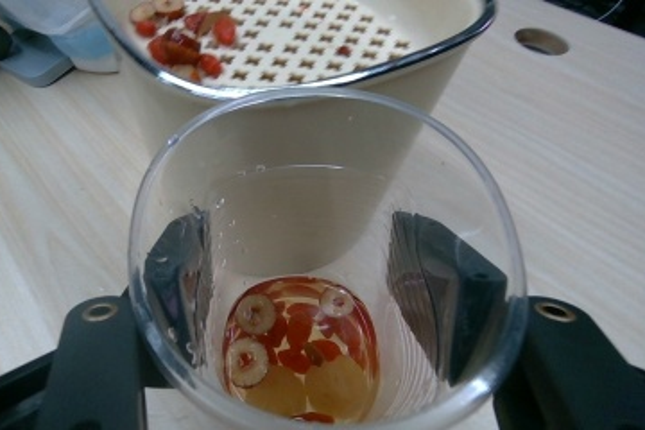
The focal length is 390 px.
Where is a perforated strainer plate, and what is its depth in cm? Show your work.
Location: (307, 40)
Edges: (203, 43), (409, 43)
Size in pixels = 409 - 203 = 206 px
Actual size ≈ 9.2 cm
Distance from the camera = focal length · actual size / size in pixels = 390 · 9.2 / 206 = 17.4 cm
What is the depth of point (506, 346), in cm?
6.3
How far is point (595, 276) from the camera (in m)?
0.23
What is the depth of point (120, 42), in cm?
12.4
